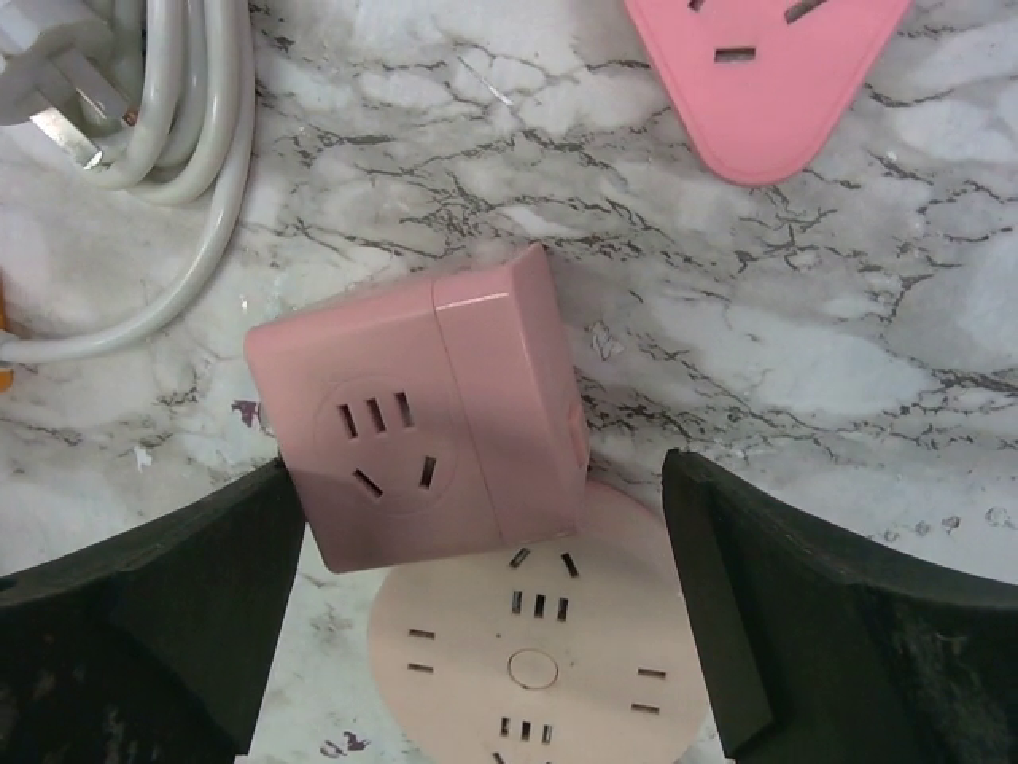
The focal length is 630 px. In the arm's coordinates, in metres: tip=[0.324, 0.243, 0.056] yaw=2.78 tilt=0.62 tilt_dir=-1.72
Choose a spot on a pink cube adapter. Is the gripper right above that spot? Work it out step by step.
Pink cube adapter: at (422, 398)
Spot straight below the gripper: (489, 468)
Gap right in the image ≈ -0.009 m
Gap up in the image ≈ 0.023 m
Image right, in the arm's axes = (cos(yaw), sin(yaw)) = (cos(2.78), sin(2.78)) = (-0.935, 0.354)
Image up, in the arm's axes = (-sin(yaw), cos(yaw)) = (-0.354, -0.935)
Move = gap right · image right + gap up · image up = -0.009 · (-0.935, 0.354) + 0.023 · (-0.354, -0.935) = (0.000, -0.025) m
Target = tip + move = (0.324, 0.243) + (0.000, -0.025) = (0.324, 0.218) m
Distance to move = √(0.000² + (-0.025)²) = 0.025 m
Lined up (within 0.02 m)? 0.025 ≥ 0.02, so no
